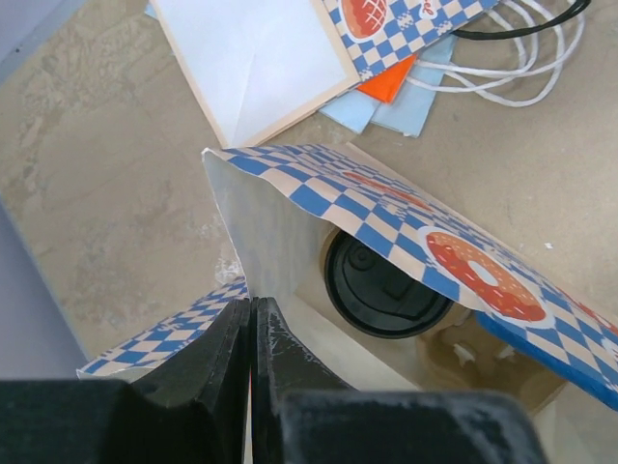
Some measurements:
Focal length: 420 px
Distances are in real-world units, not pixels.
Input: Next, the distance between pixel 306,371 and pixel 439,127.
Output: roughly 34.4cm
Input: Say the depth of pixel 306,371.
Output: roughly 8.2cm
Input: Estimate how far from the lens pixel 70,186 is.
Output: roughly 46.1cm
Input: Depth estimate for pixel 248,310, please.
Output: roughly 13.2cm
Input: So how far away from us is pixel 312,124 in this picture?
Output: roughly 40.3cm
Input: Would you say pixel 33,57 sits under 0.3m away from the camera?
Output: no
